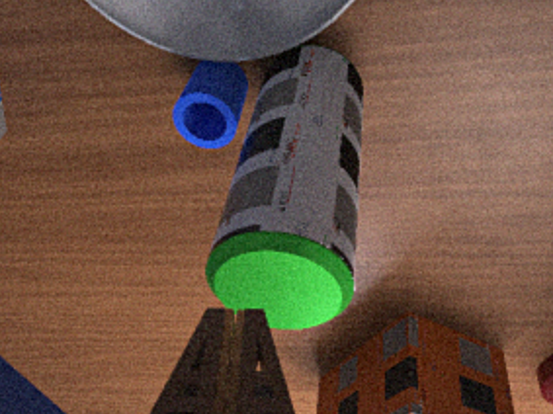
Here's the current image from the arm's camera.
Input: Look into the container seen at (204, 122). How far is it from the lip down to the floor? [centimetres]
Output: 3 centimeters
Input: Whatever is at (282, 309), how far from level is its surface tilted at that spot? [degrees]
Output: 0°
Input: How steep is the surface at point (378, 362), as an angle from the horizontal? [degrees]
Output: 90°
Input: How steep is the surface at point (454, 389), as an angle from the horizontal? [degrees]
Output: 90°
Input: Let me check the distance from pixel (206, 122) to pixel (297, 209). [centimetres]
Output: 12 centimeters
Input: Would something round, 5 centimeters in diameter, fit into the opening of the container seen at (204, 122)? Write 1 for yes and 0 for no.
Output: 0
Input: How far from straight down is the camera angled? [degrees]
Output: 44°
